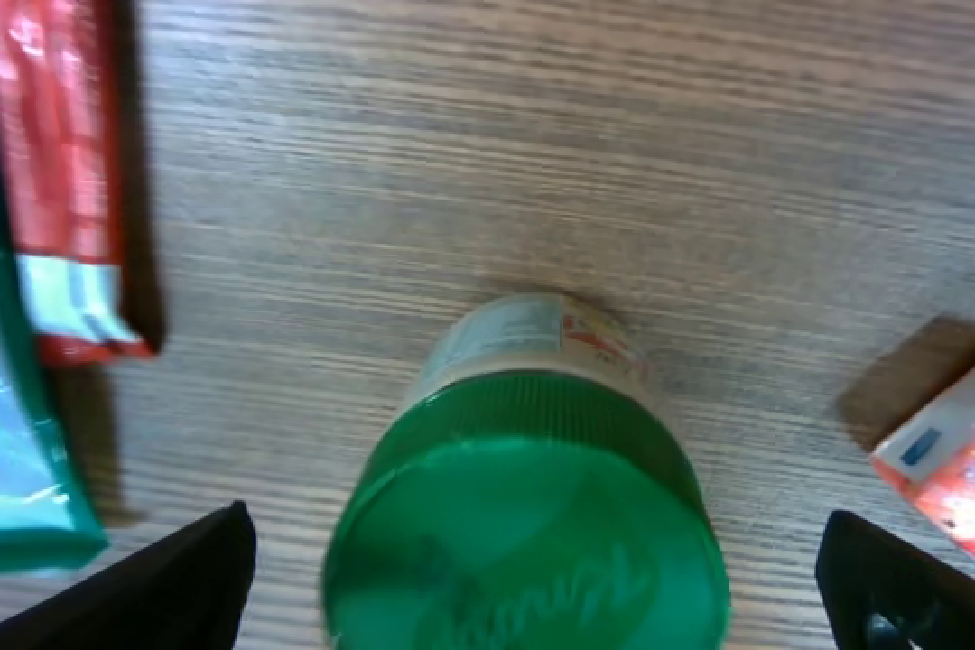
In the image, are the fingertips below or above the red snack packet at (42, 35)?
In the image, the fingertips are below the red snack packet at (42, 35).
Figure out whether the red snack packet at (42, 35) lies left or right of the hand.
The answer is left.
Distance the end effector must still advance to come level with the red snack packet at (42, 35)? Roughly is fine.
About 8 centimeters.
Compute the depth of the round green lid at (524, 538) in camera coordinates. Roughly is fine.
Close to 8 centimeters.
